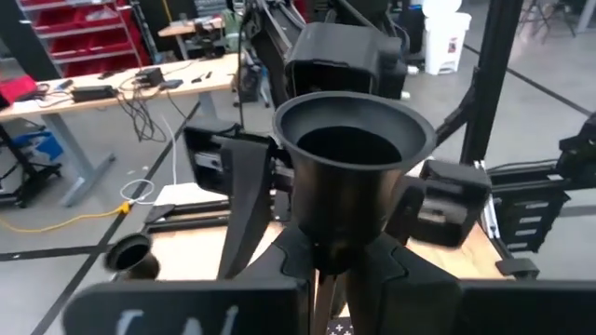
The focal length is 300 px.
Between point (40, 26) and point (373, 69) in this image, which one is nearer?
point (373, 69)

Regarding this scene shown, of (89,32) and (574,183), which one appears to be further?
(89,32)

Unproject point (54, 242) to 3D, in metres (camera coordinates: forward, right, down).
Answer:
(2.043, -1.686, 0.493)

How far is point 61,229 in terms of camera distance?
215.6 cm

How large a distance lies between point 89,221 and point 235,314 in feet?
8.768

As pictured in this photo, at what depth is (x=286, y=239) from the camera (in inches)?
3.05

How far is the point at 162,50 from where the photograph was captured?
4.543m

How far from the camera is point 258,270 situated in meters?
0.063

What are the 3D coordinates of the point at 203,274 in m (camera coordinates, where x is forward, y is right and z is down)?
(0.600, -0.194, 0.209)

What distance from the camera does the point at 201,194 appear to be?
0.799 m

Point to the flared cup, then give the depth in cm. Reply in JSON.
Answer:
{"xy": [349, 219], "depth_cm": 7.4}

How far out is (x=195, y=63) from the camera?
7.542 feet

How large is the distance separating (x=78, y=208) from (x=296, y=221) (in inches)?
112.05

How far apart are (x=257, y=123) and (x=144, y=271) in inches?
117.21

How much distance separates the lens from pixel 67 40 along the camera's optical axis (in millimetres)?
4207

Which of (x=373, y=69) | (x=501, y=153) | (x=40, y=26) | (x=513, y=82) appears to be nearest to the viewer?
(x=373, y=69)

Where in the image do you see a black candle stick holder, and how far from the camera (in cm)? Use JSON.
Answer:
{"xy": [354, 140], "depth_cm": 9.1}

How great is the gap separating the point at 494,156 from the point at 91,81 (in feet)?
9.501

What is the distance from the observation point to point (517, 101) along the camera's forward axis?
267.6 cm
